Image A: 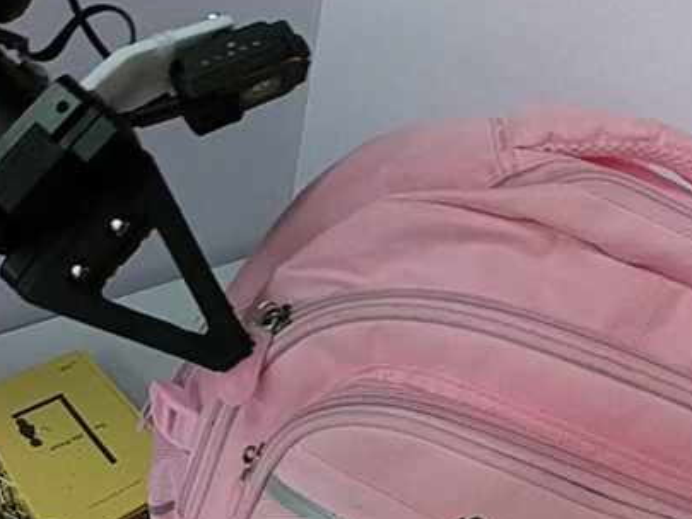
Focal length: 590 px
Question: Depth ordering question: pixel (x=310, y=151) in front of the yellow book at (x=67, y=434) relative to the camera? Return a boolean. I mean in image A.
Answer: false

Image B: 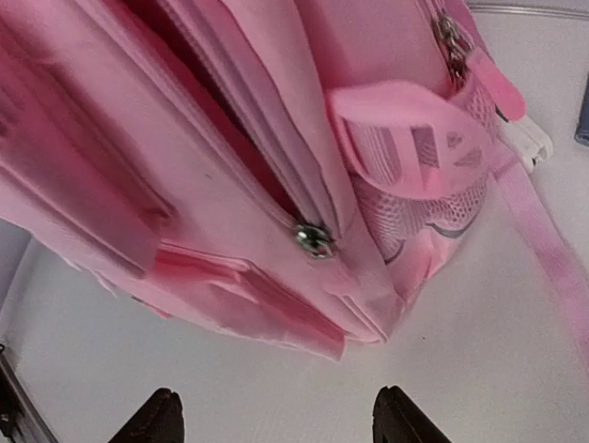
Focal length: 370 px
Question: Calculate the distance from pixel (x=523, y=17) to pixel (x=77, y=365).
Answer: About 0.727 metres apart.

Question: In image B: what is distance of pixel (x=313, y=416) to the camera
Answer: About 0.269 metres.

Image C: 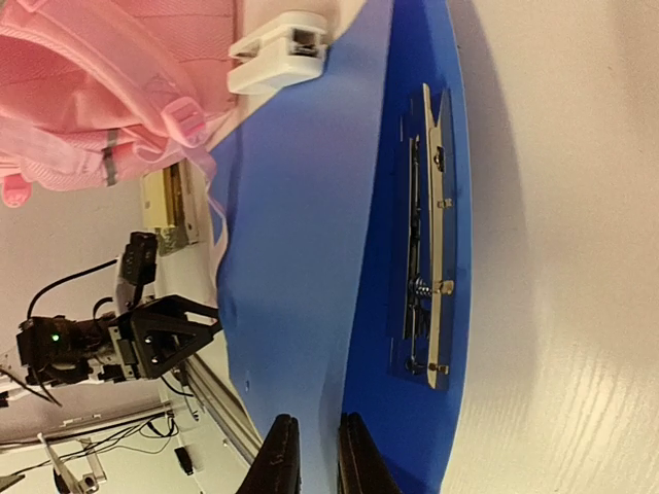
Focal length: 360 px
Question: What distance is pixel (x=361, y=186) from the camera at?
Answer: 0.181 metres, roughly.

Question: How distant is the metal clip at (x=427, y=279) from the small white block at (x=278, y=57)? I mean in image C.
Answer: Just about 0.154 metres.

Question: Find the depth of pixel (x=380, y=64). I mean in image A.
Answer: Roughly 0.764 metres.

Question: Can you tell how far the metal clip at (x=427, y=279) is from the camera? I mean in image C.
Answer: 0.144 metres from the camera.

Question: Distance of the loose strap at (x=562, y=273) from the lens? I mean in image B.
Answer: The camera is 0.231 metres from the loose strap at (x=562, y=273).

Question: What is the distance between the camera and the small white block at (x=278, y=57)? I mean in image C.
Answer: Looks like 0.192 metres.

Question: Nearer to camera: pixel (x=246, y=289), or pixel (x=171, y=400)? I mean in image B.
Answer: It looks like pixel (x=171, y=400) is nearer.

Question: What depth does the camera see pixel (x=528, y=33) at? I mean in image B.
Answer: It's 0.331 metres away.

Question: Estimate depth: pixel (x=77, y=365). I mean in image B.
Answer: Looks like 0.413 metres.

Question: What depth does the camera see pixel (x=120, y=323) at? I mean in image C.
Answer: Around 0.299 metres.

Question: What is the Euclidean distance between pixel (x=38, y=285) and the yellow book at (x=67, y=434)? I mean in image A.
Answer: It's about 0.397 metres.

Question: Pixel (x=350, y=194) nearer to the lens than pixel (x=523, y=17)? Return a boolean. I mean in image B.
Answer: true

